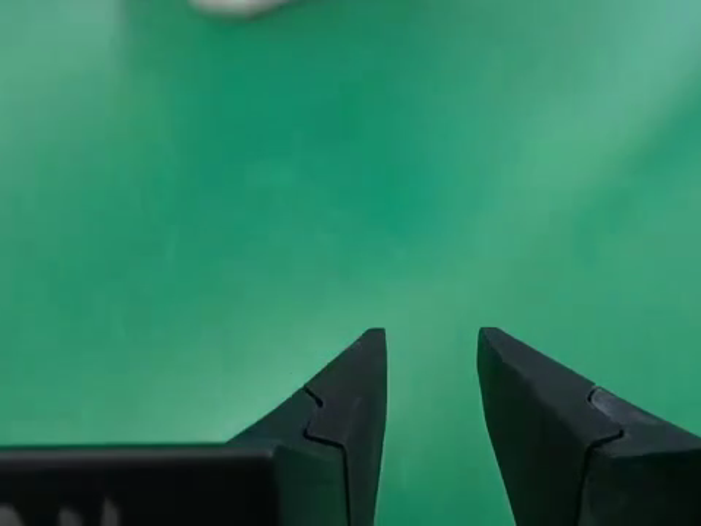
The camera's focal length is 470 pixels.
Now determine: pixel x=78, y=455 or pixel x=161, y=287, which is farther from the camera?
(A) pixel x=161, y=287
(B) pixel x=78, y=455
A
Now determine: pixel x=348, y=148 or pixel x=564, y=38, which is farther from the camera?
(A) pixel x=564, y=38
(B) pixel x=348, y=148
A
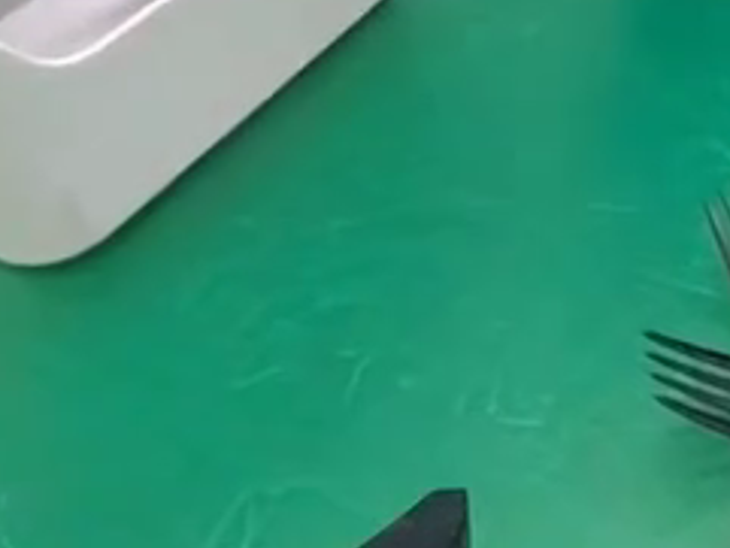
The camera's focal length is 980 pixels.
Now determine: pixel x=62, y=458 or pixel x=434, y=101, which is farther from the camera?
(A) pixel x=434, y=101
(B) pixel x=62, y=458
A
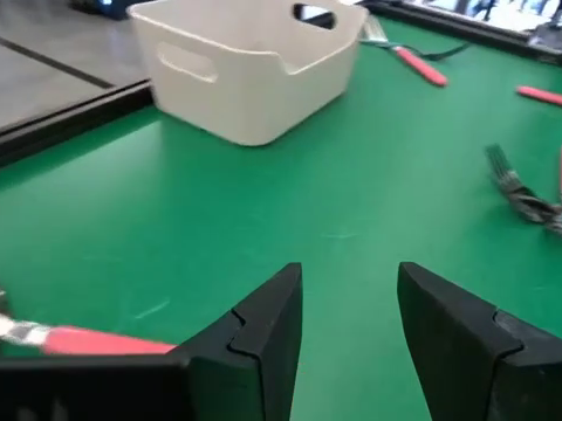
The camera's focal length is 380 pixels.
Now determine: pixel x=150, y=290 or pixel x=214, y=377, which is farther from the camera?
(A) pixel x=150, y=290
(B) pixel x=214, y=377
A
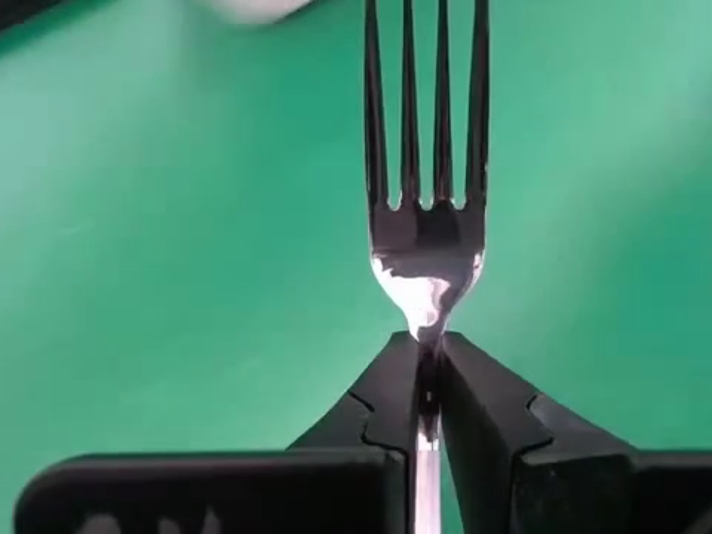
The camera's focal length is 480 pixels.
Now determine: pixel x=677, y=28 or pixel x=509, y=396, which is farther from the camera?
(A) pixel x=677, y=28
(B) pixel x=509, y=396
A
